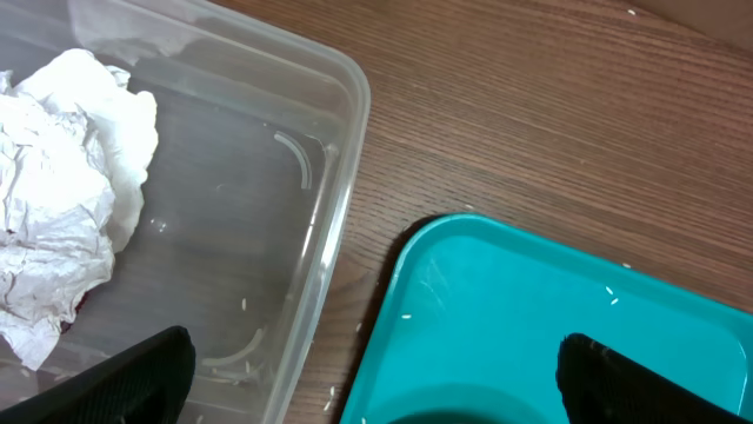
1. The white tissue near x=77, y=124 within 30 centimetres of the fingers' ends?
Yes.
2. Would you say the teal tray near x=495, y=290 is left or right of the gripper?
Right.
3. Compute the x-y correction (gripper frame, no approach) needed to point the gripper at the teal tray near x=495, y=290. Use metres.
Right: 0.081 metres, then down: 0.090 metres.
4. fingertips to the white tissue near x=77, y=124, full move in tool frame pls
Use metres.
Left: 0.146 metres, then up: 0.030 metres, then forward: 0.113 metres.
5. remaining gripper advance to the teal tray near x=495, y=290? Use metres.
0.141 metres.
